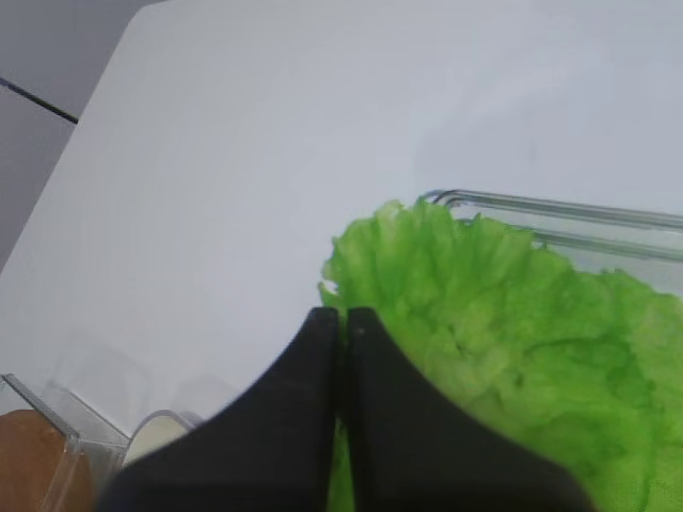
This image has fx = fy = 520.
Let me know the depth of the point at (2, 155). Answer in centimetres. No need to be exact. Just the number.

86

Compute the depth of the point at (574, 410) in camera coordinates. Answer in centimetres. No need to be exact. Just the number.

15

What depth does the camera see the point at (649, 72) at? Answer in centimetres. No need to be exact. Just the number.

22

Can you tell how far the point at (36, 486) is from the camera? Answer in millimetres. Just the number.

306

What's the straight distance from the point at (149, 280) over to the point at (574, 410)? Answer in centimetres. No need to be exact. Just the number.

33

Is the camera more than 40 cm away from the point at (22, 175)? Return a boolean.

true

